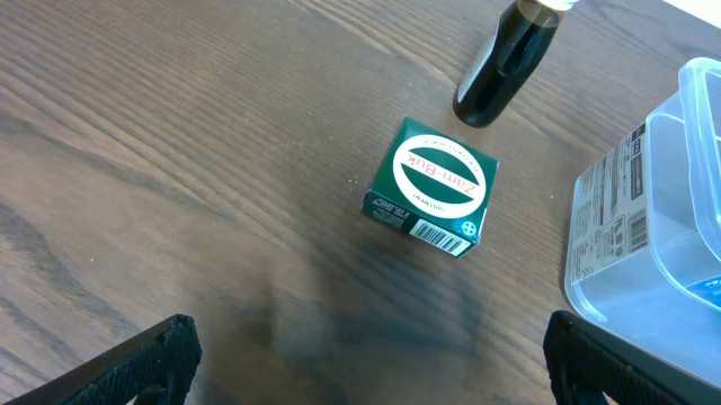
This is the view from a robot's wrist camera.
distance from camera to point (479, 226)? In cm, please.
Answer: 19.7 cm
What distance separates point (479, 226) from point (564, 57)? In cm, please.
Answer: 24.5 cm
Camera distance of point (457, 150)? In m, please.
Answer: 0.219 m
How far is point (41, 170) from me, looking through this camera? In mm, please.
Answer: 184 mm
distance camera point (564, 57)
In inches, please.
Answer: 13.5 in
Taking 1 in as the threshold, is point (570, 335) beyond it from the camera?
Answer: Yes
